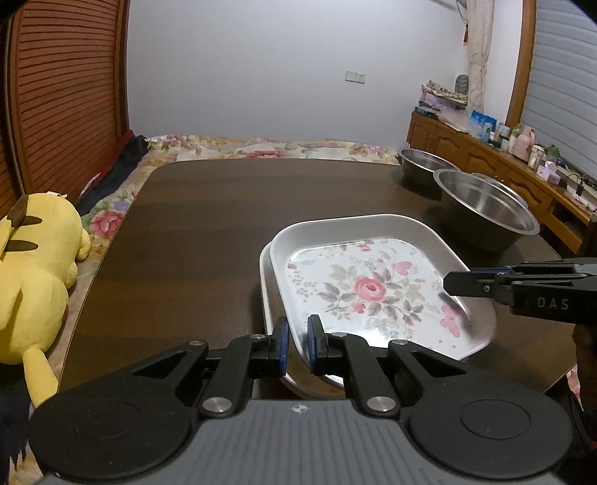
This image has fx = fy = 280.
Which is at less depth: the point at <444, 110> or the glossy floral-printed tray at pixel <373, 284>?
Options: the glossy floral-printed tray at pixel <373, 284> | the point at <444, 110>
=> the glossy floral-printed tray at pixel <373, 284>
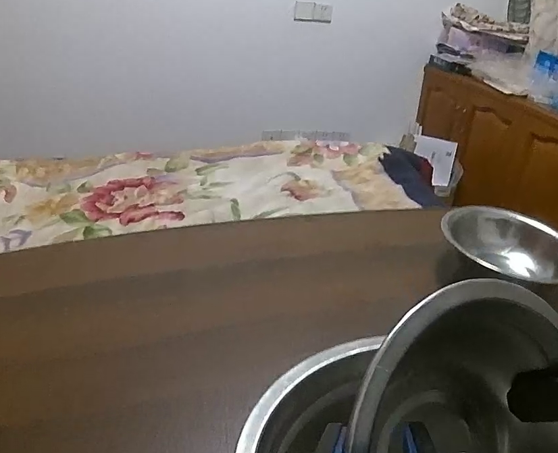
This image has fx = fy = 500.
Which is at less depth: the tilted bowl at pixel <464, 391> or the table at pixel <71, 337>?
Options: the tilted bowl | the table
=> the tilted bowl
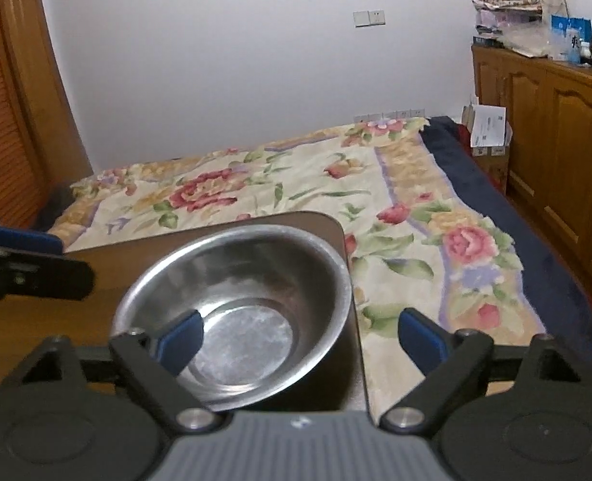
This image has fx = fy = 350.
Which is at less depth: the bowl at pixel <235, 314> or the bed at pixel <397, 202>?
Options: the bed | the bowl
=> the bowl
